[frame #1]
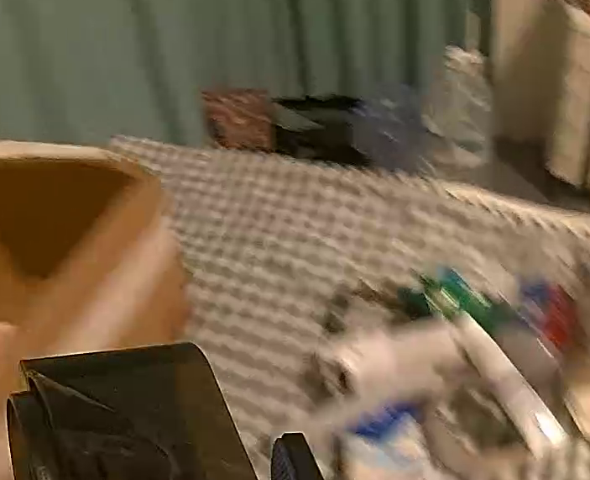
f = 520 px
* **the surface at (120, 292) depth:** 32.1 cm.
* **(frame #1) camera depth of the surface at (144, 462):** 9.1 cm.
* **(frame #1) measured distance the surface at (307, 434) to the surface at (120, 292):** 16.1 cm.
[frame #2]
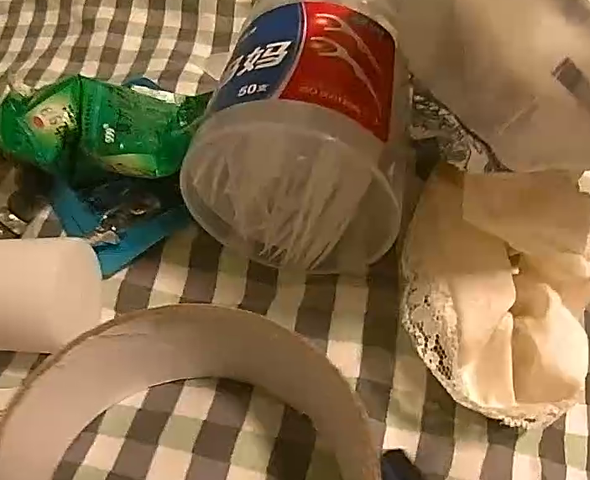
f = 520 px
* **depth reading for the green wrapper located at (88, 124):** 14.7 cm.
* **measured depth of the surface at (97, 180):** 16.2 cm.
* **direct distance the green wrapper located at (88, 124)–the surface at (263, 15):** 6.3 cm.
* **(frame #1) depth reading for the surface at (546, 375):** 34.0 cm.
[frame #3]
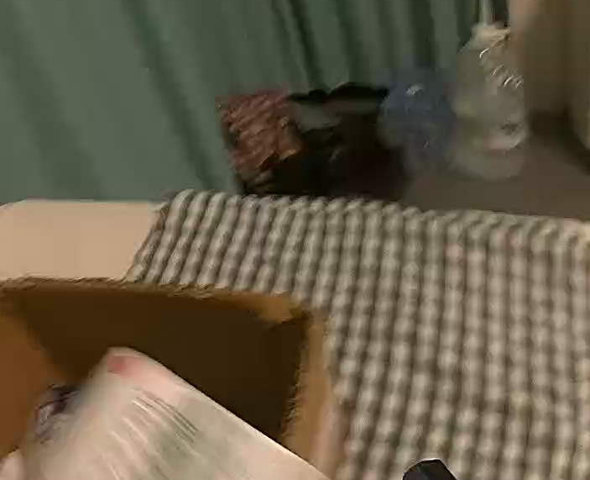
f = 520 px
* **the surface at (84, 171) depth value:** 101.4 cm.
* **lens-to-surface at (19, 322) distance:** 31.2 cm.
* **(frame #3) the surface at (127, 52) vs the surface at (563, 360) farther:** The surface at (127, 52).
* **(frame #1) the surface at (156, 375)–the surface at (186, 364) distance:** 0.8 cm.
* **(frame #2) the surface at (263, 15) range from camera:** 14.7 cm.
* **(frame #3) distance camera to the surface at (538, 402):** 32.2 cm.
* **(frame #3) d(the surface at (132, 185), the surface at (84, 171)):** 15.8 cm.
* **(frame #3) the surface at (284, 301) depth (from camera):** 24.0 cm.
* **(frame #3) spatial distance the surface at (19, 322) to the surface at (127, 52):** 95.5 cm.
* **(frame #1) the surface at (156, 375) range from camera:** 11.0 cm.
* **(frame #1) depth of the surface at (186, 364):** 11.5 cm.
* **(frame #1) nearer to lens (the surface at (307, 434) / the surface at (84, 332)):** The surface at (84, 332).
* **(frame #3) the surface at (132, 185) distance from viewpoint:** 115.8 cm.
